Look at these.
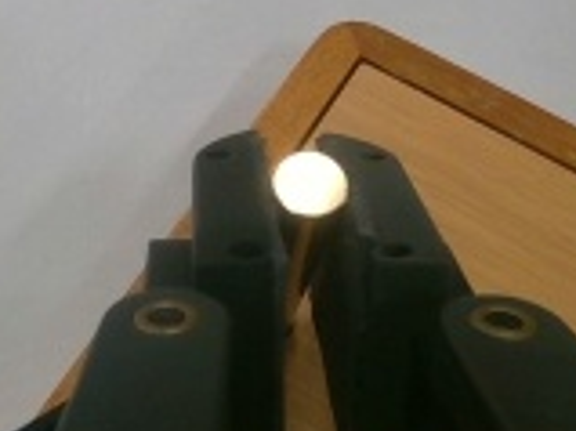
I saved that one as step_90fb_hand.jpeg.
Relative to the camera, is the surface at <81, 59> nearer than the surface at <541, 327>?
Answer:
No.
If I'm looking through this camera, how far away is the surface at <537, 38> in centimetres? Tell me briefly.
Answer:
Its depth is about 18.1 centimetres.
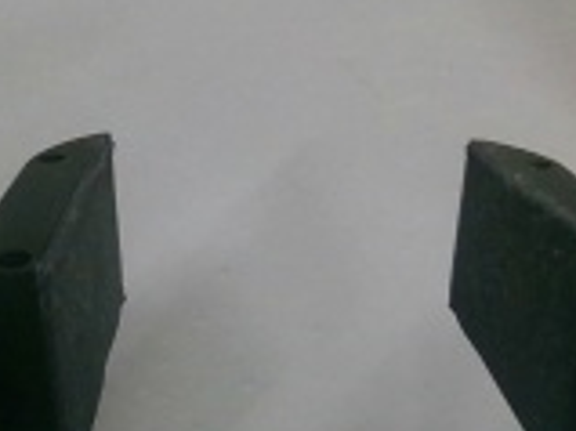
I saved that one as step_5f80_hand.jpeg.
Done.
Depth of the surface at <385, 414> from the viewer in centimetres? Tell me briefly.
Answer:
12.8 centimetres, roughly.
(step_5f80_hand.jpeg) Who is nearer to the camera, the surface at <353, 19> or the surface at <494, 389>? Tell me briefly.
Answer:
The surface at <494, 389> is closer.
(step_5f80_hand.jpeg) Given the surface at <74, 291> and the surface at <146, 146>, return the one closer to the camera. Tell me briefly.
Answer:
The surface at <74, 291> is nearer the lens.
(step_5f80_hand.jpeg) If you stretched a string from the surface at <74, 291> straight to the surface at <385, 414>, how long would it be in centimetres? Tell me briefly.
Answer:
It's about 6.3 centimetres.
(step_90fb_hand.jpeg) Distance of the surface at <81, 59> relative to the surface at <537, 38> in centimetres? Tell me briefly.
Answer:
Straight line: 10.1 centimetres.
